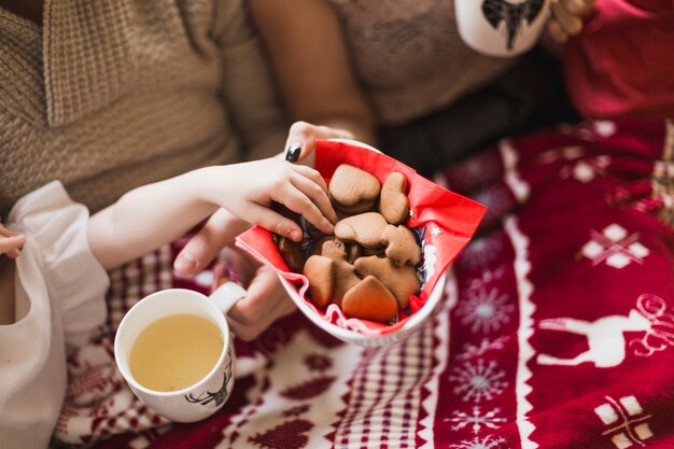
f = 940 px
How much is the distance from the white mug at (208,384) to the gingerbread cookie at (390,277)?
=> 16.8 centimeters
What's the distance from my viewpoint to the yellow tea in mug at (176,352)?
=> 76.5 centimeters
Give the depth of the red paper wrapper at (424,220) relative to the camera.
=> 71.5 centimeters
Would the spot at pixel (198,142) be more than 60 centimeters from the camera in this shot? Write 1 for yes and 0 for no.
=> 1
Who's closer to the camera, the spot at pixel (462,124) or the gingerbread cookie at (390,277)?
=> the gingerbread cookie at (390,277)
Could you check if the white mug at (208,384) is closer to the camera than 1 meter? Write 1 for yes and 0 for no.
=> 1
